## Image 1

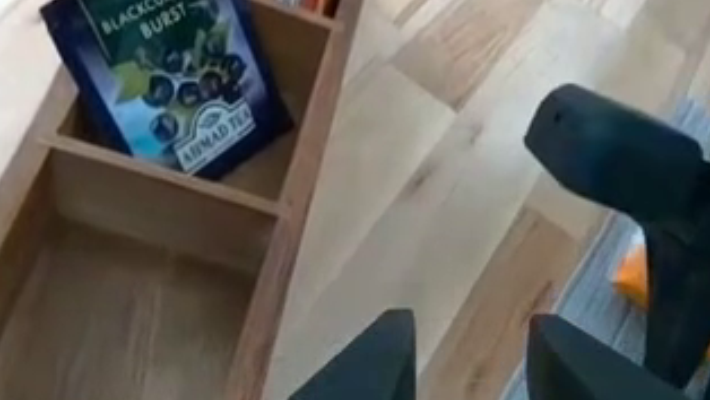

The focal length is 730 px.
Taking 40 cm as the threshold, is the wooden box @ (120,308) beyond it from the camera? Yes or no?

no

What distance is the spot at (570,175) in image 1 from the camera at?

around 23.3 cm

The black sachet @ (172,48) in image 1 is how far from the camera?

around 23.4 cm

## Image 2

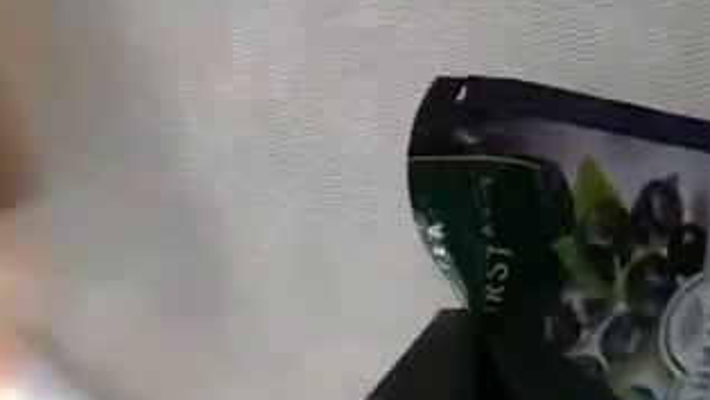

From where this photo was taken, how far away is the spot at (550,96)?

around 10.9 cm

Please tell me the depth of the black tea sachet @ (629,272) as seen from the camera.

around 10.7 cm

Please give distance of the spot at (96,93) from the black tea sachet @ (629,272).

around 13.3 cm

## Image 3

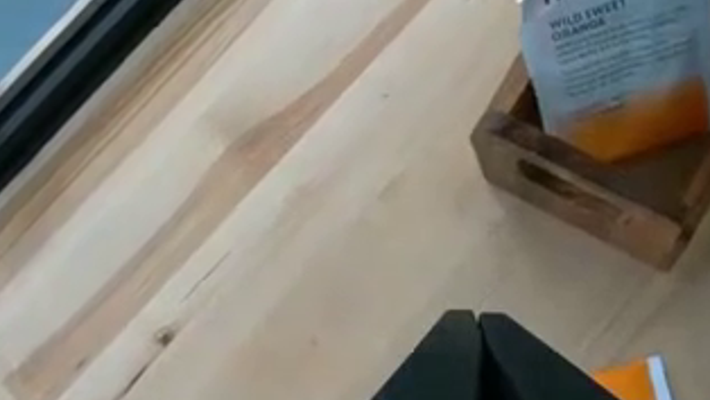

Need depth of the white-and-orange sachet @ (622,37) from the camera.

around 24.0 cm

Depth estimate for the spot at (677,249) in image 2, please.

around 10.8 cm

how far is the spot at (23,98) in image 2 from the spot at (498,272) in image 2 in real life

around 14.1 cm

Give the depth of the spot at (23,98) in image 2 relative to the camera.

around 19.3 cm

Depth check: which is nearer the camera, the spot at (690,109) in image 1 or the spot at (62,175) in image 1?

the spot at (62,175) in image 1

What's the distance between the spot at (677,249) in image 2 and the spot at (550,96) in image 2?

around 3.0 cm

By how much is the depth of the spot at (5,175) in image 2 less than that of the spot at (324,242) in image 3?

10.8 cm

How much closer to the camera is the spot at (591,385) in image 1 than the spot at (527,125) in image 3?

18.0 cm

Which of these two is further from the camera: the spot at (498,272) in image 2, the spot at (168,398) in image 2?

the spot at (168,398) in image 2

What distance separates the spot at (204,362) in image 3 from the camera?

around 30.5 cm

